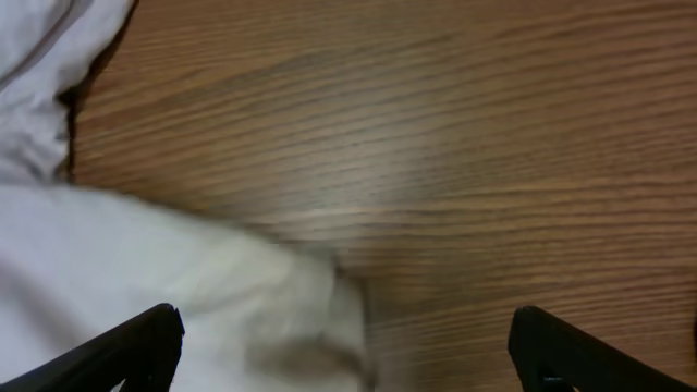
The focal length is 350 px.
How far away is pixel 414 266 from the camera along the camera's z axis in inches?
10.08

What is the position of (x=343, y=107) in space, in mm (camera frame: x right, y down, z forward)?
(-1, -66, 266)

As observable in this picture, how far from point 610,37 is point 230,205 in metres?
0.308

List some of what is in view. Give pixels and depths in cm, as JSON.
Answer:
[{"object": "blurred cloth", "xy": [130, 271], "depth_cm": 26.7}]

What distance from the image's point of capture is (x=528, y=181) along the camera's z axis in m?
0.255

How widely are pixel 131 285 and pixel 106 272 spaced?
0.89 inches

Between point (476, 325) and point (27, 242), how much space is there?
0.346 meters

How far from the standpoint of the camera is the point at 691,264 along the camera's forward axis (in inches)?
9.66

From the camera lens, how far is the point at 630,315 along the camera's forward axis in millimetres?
246

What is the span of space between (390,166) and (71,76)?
0.263 meters

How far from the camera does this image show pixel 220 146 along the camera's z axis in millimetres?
269

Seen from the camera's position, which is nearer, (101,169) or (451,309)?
(451,309)

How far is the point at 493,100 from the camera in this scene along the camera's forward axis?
0.852 feet

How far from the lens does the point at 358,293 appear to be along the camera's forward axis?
0.257 meters

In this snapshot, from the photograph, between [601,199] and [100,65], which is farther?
[100,65]

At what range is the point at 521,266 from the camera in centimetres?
25.2

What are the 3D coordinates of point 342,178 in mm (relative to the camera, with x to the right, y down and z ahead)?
(-2, -12, 263)
